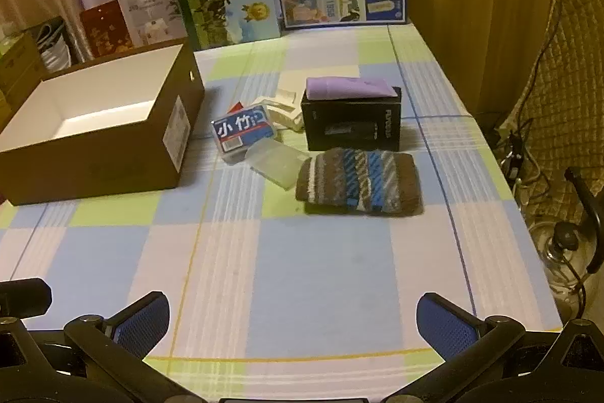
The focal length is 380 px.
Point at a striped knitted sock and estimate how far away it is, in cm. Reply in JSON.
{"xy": [371, 182], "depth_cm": 43.6}
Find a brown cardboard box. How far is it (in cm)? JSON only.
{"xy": [135, 127], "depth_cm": 43.0}
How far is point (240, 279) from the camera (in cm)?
39.9
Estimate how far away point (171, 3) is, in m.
0.706
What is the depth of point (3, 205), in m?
1.001
